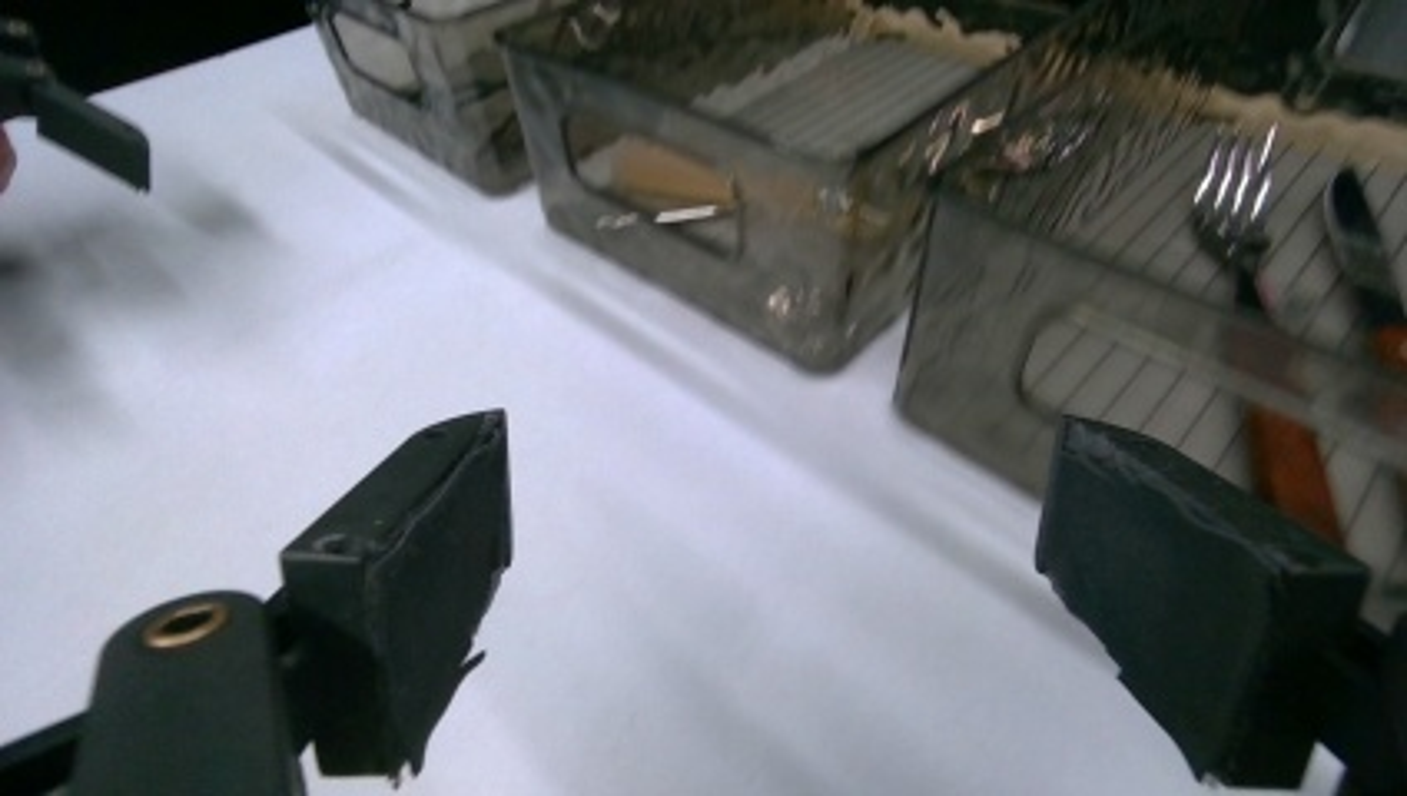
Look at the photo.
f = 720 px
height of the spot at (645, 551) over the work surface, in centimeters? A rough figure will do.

0cm

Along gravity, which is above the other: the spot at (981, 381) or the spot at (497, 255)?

The spot at (981, 381)

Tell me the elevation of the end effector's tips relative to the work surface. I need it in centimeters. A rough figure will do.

8cm

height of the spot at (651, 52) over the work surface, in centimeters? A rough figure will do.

3cm

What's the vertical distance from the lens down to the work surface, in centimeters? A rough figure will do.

17cm

